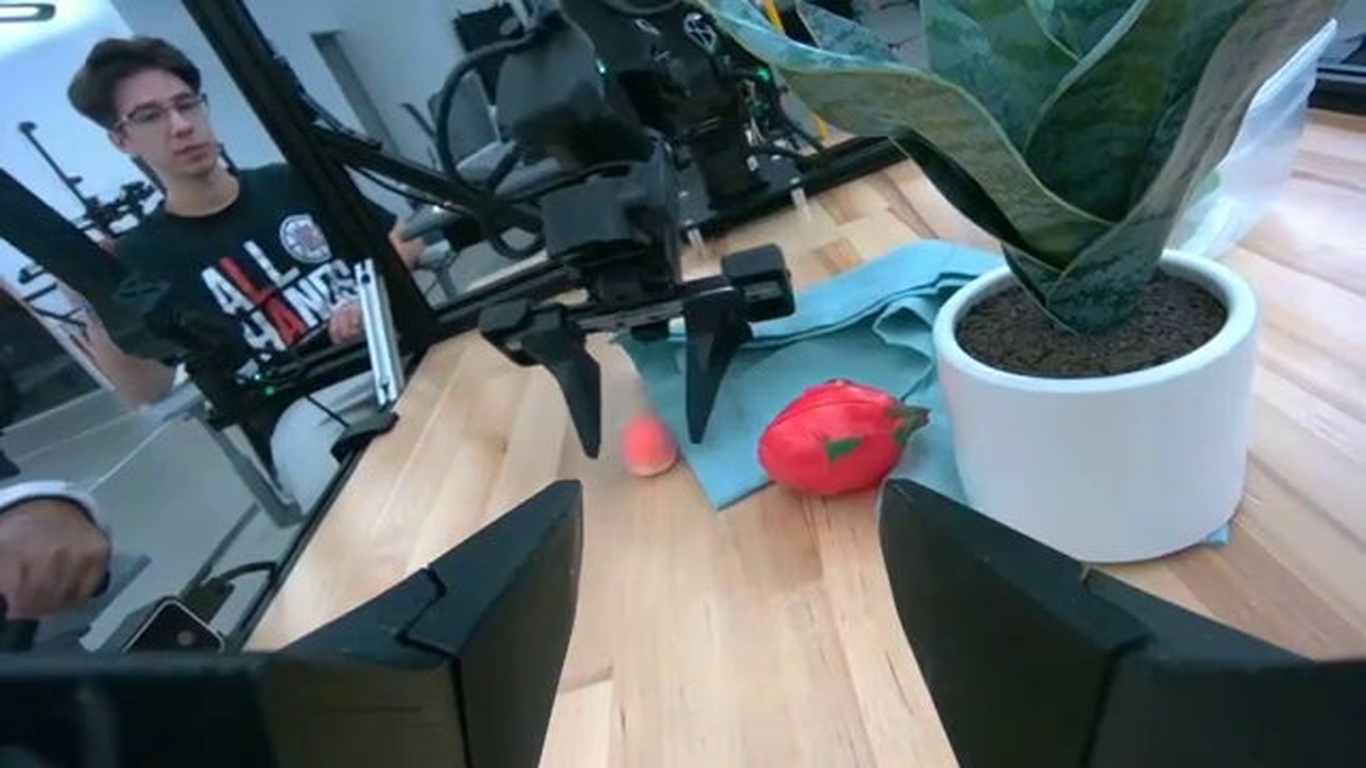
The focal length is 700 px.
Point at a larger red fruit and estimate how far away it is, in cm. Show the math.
Pixel: (833, 444)
Edges: (778, 414), (893, 465)
Size in the image = sqrt((893 - 778)**2 + (465 - 414)**2) = 126 px
Physical size ~ 5.4 cm
Distance from the camera = focal length * physical size / size in the image = 700 * 5.4 / 126 = 30.0 cm
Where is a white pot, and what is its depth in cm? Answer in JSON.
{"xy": [1102, 459], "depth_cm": 21.3}
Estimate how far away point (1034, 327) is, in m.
0.243
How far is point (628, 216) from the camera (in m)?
0.354
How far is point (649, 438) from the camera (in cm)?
38.2
